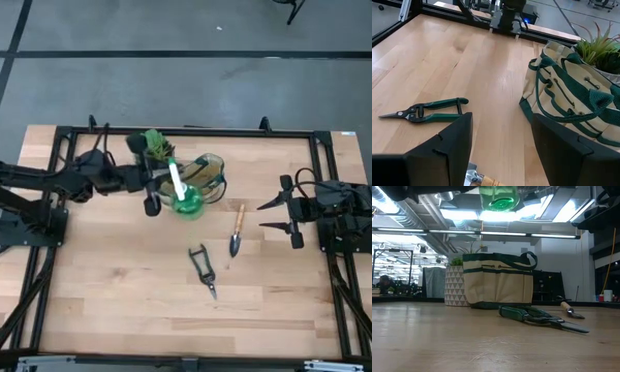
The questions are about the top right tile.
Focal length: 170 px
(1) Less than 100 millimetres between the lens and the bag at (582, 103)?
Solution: No.
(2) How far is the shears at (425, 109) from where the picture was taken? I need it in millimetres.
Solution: Approximately 328 millimetres.
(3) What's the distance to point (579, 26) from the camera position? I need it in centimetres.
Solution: Approximately 338.7 centimetres.
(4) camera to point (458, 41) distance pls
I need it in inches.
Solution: Approximately 21.7 inches.
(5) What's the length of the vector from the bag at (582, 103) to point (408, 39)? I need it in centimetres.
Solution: Approximately 49.8 centimetres.
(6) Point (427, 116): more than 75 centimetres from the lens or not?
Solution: No.
